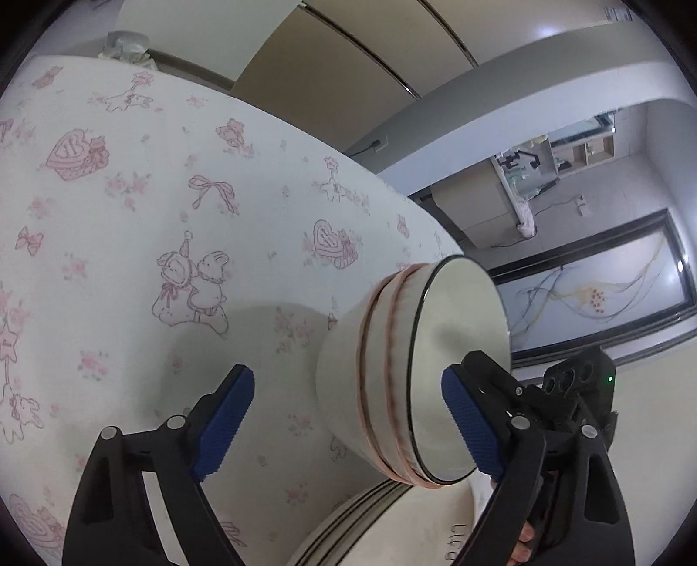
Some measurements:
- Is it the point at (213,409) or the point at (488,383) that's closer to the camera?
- The point at (213,409).
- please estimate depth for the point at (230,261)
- 5.4 in.
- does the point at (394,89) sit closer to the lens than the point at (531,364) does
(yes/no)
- Yes.
